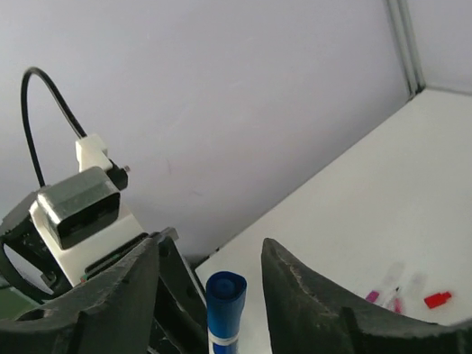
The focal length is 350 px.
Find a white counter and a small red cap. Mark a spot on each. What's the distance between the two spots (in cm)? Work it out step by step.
White counter: pixel (427, 184), depth ≈ 64.2 cm
Small red cap: pixel (437, 298), depth ≈ 48.7 cm
Gap across the image ≈ 18.6 cm
Depth gap = 64.2 − 48.7 = 15.5 cm
Straight-line distance = √(gap across the image² + depth gap²) = √(18.6² + 15.5²) = 24.2 cm
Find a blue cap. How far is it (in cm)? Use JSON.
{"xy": [226, 307], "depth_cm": 14.0}
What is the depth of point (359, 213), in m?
0.678
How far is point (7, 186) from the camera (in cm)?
67.7
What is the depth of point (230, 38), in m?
0.699
